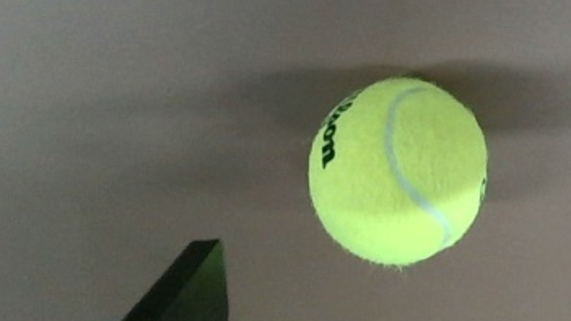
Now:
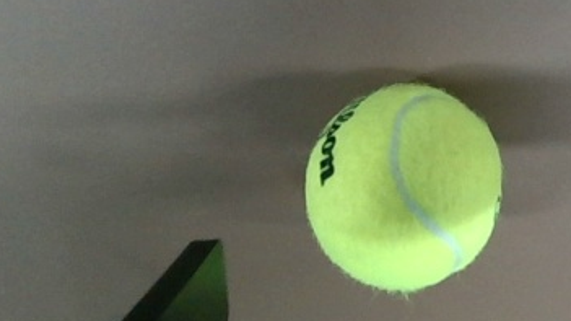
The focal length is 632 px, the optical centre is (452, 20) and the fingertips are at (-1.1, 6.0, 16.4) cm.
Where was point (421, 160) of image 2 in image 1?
[412, 144]
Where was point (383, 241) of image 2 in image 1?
[379, 217]
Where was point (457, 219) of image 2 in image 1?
[446, 197]
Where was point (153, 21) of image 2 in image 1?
[168, 23]
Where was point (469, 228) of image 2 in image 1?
[456, 206]
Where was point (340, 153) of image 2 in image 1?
[340, 139]
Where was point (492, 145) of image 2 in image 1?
[477, 132]
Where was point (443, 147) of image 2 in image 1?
[432, 133]
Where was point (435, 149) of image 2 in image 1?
[425, 134]
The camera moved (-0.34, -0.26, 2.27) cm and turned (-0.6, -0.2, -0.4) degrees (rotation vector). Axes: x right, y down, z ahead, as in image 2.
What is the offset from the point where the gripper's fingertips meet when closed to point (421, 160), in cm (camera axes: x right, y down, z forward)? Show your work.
In image 1: (412, 144)
Lens distortion: small
With the camera's turn undone = (412, 144) rotated by (0.6, 0.2, 0.4) degrees = (413, 137)
Parallax in y = 137 − 160 = -23 px
Pixels from centre = 137 − 20 = 117 px
Depth = (focal length × move down − pixels from centre × move ahead) ÷ parallax = (632 × (-0.26) − 117 × 2.27) ÷ (-23) = (-164.32 − 265.59) ÷ (-23) = -429.91 ÷ (-23) = 18.7 cm
Right of the camera = (x − centre x) × depth ÷ focal length = (421 − 452) × 18.7 ÷ 632 = -0.9 cm
Down from the camera = (y − centre y) × depth ÷ focal length = (160 − 20) × 18.7 ÷ 632 = 4.1 cm
From the fingertips = (right, down, depth) − fingertips = (-0.9, 4.1, 18.7) − (-1.1, 6.0, 16.4) = (0.2, -1.9, 2.3) cm
Between the fingers? no
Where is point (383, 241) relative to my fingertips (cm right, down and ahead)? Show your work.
In image 1: (379, 217)
Lens distortion: small
With the camera's turn undone = (379, 217) rotated by (0.6, 0.2, 0.4) degrees = (380, 209)
Parallax in y = 209 − 241 = -32 px
Pixels from centre = 209 − 20 = 189 px
Depth = (focal length × move down − pixels from centre × move ahead) ÷ parallax = (632 × (-0.26) − 189 × 2.27) ÷ (-32) = (-164.32 − 429.03) ÷ (-32) = -593.35 ÷ (-32) = 18.5 cm
Right of the camera = (x − centre x) × depth ÷ focal length = (383 − 452) × 18.5 ÷ 632 = -2.0 cm
Down from the camera = (y − centre y) × depth ÷ focal length = (241 − 20) × 18.5 ÷ 632 = 6.5 cm
From the fingertips = (right, down, depth) − fingertips = (-2.0, 6.5, 18.5) − (-1.1, 6.0, 16.4) = (-0.9, 0.5, 2.1) cm
Between the fingers? no
